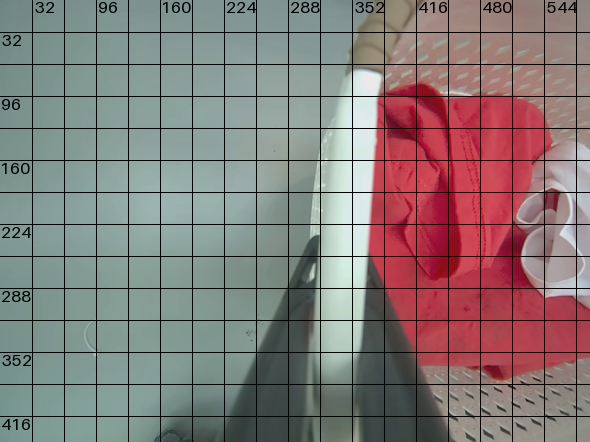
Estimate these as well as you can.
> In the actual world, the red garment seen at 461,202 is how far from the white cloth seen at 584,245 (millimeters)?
approx 89 millimetres
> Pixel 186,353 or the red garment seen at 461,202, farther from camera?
Pixel 186,353, it's more distant.
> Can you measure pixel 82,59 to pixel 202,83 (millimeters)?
~114 millimetres
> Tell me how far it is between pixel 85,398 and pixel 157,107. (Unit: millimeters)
That's roughly 280 millimetres.
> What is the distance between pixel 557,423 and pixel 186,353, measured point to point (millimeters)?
Approximately 296 millimetres.
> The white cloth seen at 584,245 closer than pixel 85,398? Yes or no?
yes
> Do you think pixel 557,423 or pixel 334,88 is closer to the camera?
Pixel 557,423, I think.
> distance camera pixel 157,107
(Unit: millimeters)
I'd say 316 millimetres.
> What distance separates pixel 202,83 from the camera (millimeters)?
About 320 millimetres.
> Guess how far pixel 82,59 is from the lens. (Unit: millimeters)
Its depth is about 313 millimetres.
